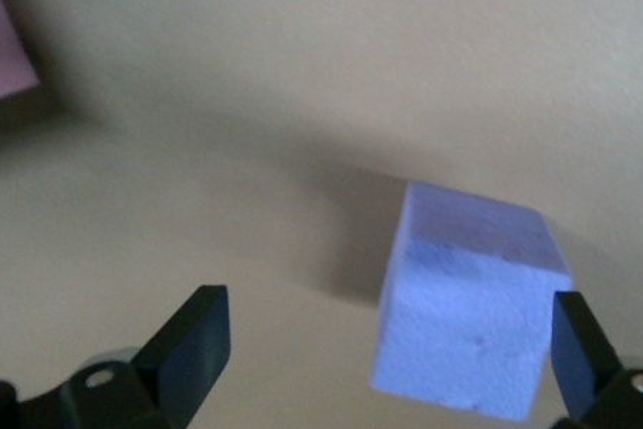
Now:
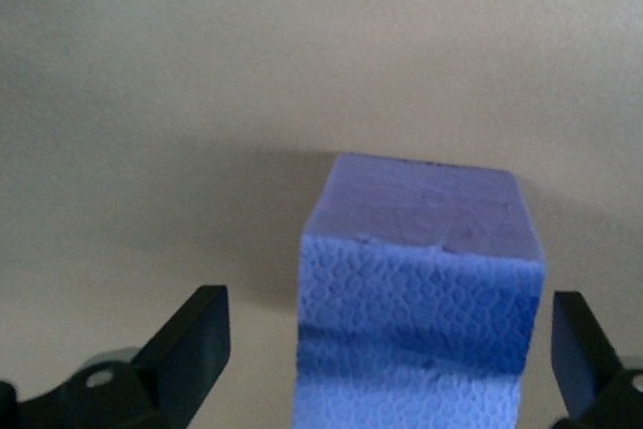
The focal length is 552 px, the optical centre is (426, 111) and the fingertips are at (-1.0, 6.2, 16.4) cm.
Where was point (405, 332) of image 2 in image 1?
[468, 315]
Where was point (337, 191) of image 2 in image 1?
[417, 208]
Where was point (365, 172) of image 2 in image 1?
[434, 197]
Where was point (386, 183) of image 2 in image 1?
[451, 208]
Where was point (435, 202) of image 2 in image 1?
[488, 225]
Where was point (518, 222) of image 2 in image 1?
[549, 246]
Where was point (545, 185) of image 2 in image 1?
[564, 224]
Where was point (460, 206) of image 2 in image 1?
[506, 231]
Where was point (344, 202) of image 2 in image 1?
[424, 216]
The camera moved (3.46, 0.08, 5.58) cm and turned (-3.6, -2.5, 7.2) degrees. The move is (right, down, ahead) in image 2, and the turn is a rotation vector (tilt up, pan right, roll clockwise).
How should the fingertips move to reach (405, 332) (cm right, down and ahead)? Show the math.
Match in image 1: (468, 315)
Lens distortion: small
With the camera's turn undone = (468, 315) rotated by (3.6, 2.5, -7.2) degrees = (514, 269)
Parallax in x = 514 - 405 = 109 px
Pixels from centre = 514 - 426 = 88 px
Depth = (focal length * move right - pixels from centre * move ahead) / parallax = (552 * 3.46 - 88 * 5.58) / 109 = (1909.92 - 491.04) / 109 = 1418.88 / 109 = 13.0 cm
Right of the camera = (x - centre x) * depth / focal length = (405 - 426) * 13.0 / 552 = -0.5 cm
Down from the camera = (y - centre y) * depth / focal length = (332 - 111) * 13.0 / 552 = 5.2 cm
Offset = (right, down, depth) - fingertips = (-0.5, 5.2, 13.0) - (-1.0, 6.2, 16.4) = (0.5, -1.0, -3.4) cm
Would closing now pinch that exact spot? maybe
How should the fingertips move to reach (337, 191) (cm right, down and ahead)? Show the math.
Match in image 1: (417, 208)
Lens distortion: small
With the camera's turn undone = (417, 208) rotated by (3.6, 2.5, -7.2) degrees = (451, 172)
Parallax in x = 451 - 337 = 114 px
Pixels from centre = 451 - 426 = 25 px
Depth = (focal length * move right - pixels from centre * move ahead) / parallax = (552 * 3.46 - 25 * 5.58) / 114 = (1909.92 - 139.5) / 114 = 1770.42 / 114 = 15.5 cm
Right of the camera = (x - centre x) * depth / focal length = (337 - 426) * 15.5 / 552 = -2.5 cm
Down from the camera = (y - centre y) * depth / focal length = (191 - 111) * 15.5 / 552 = 2.2 cm
Offset = (right, down, depth) - fingertips = (-2.5, 2.2, 15.5) - (-1.0, 6.2, 16.4) = (-1.5, -4.0, -0.9) cm
Would closing now pinch that exact spot? no
